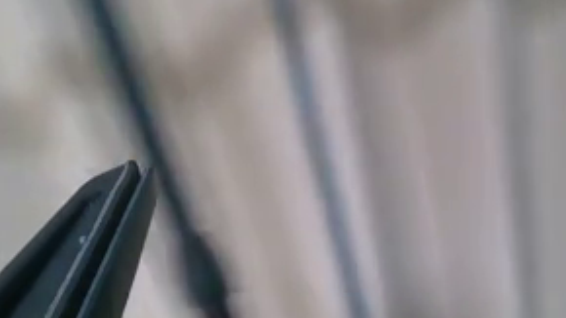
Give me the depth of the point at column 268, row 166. 62.9 cm
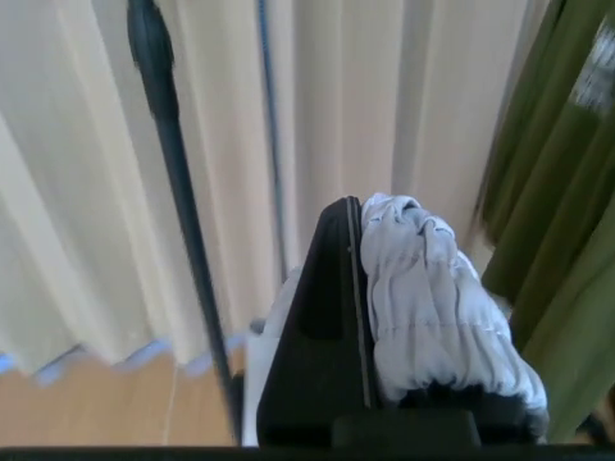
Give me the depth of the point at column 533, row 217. 58.7 cm
